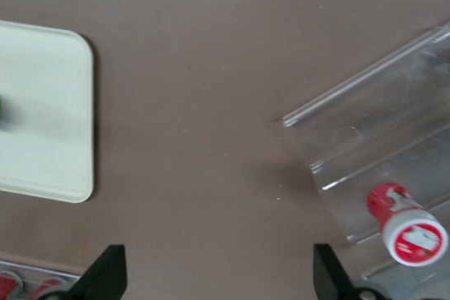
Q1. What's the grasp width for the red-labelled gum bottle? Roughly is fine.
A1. 0.05m

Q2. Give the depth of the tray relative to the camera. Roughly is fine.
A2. 0.50m

